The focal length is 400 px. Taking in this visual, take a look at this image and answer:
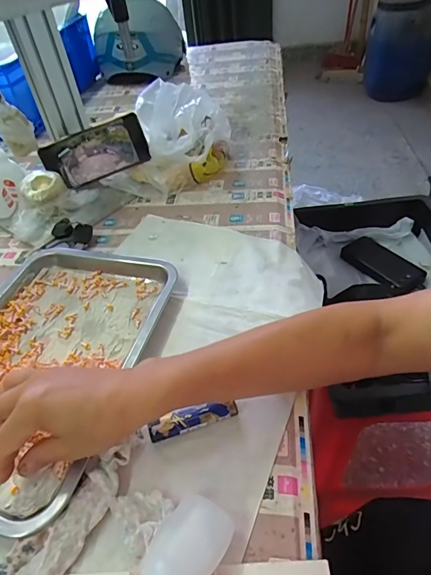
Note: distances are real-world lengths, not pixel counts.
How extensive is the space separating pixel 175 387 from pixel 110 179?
1.541 feet

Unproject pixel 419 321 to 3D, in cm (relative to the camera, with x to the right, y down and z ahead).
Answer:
(15.7, 2.6, 31.0)

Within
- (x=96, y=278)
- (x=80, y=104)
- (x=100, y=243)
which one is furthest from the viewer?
(x=80, y=104)

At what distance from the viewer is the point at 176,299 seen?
0.478 m

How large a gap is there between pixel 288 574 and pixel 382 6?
2.689 meters

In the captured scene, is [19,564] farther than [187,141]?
No

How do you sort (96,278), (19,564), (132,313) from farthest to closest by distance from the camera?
(96,278) > (132,313) > (19,564)

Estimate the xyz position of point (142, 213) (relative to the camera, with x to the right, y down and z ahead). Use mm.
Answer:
(-110, -112, 613)

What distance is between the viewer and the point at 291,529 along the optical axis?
301mm

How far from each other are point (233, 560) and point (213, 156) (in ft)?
1.815

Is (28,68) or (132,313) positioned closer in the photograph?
(132,313)

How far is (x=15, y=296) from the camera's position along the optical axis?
49.8 cm

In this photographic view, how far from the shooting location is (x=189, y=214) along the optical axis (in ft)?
1.973

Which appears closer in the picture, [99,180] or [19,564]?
[19,564]

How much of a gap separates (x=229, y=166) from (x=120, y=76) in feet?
1.680

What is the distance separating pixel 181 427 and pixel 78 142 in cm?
48.5

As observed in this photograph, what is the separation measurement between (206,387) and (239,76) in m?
0.910

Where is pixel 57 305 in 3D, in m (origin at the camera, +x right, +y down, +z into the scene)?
(-0.190, 0.022, 0.485)

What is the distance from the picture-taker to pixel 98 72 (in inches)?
42.47

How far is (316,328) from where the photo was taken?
33.1 cm

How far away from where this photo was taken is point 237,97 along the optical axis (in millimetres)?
903

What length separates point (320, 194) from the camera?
1.798 metres

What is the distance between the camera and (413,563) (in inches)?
13.78
